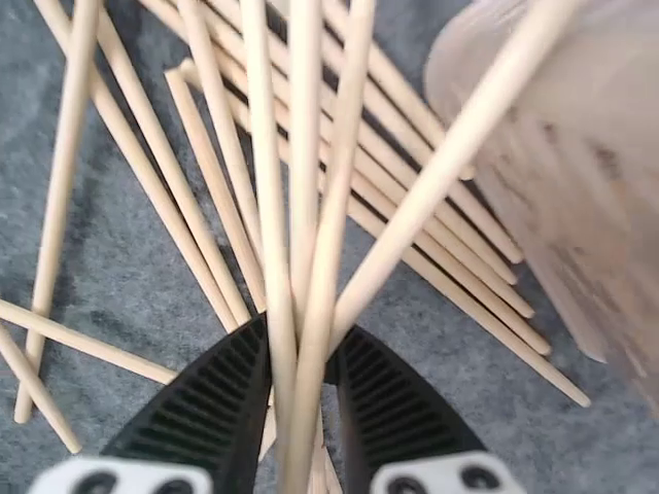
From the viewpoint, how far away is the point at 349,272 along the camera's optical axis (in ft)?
0.551

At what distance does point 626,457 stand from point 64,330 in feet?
0.791

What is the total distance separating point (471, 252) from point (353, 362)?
0.073m

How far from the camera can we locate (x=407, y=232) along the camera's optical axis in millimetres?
96

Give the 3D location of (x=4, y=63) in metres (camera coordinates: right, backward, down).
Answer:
(-0.099, -0.137, -0.055)

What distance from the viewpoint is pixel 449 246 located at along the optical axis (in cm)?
16.0

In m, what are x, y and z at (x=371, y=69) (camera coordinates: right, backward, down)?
(0.009, -0.137, -0.053)

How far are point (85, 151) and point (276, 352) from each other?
94mm

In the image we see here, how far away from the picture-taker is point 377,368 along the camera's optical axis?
106mm

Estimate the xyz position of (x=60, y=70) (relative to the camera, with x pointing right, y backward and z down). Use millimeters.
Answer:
(-83, -138, -53)

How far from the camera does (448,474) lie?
0.075 meters

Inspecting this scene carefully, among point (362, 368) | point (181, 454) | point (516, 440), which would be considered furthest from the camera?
point (516, 440)

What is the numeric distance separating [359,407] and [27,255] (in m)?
0.135

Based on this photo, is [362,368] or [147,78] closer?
[362,368]

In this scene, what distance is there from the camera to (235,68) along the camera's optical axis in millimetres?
135

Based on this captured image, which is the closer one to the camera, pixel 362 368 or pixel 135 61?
pixel 362 368

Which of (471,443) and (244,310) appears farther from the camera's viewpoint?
(244,310)

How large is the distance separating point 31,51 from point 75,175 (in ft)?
0.124

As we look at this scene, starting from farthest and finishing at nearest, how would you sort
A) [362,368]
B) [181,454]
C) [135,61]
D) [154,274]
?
1. [154,274]
2. [135,61]
3. [362,368]
4. [181,454]

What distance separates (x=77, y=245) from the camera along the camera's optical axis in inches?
6.34

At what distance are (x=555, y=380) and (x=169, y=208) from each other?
0.159 m

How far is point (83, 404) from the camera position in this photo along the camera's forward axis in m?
0.189

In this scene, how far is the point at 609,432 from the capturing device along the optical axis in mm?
203
